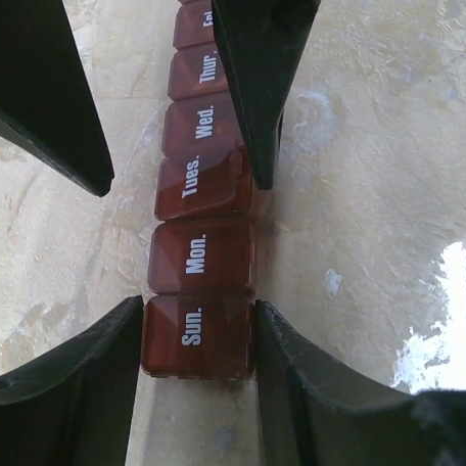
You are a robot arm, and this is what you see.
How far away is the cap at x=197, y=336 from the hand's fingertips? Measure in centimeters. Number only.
1.6
